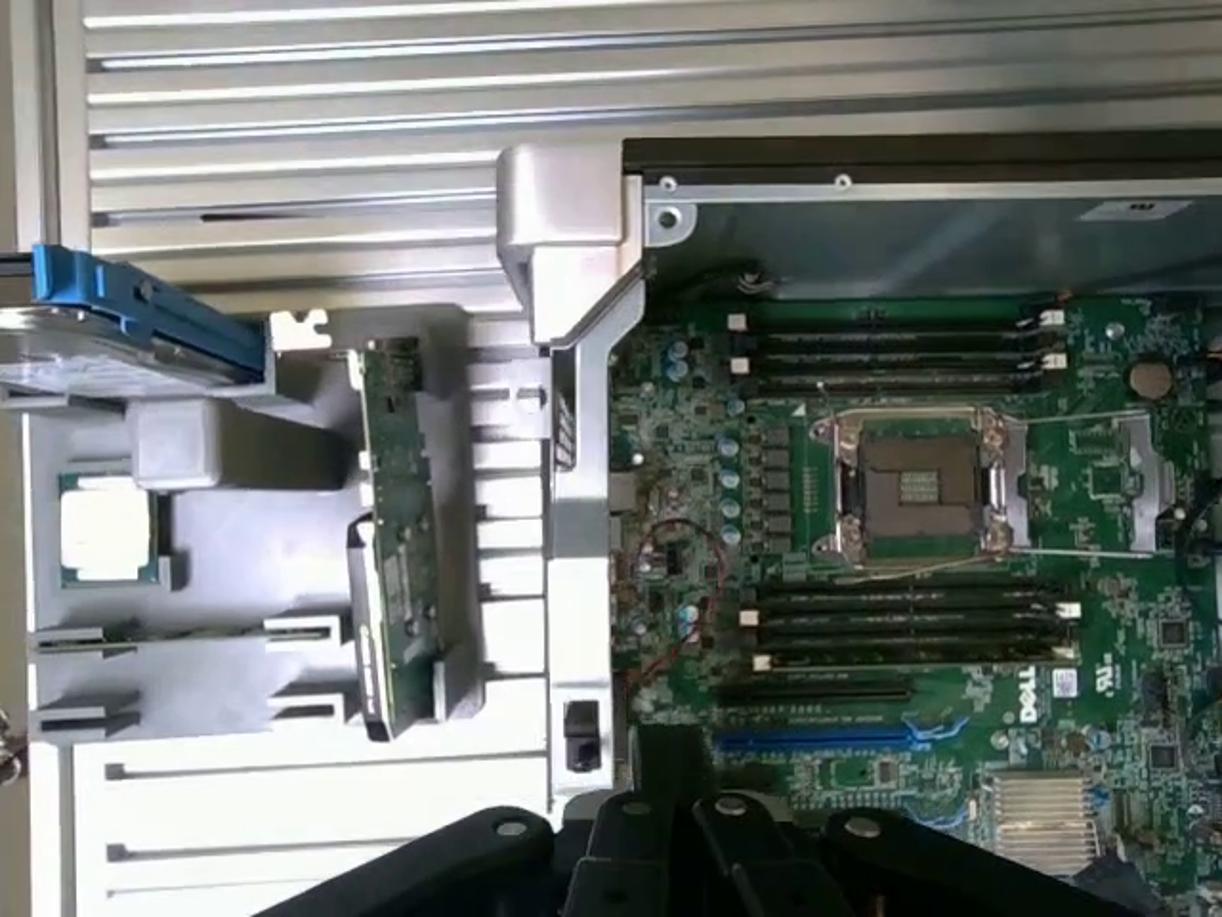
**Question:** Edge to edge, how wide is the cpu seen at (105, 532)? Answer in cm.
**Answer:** Somewhere near 4.5 cm.

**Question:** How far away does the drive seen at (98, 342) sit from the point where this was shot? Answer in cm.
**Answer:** I'd estimate 25.2 cm.

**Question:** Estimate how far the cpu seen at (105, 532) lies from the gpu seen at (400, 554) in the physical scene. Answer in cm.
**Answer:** Roughly 15.6 cm in a straight line.

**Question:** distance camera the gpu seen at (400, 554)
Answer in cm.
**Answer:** It's 31.2 cm away.

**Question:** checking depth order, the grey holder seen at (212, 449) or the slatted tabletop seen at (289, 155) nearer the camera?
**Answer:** Should be the grey holder.

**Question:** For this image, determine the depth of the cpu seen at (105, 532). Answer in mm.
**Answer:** It's roughly 352 mm from the lens.

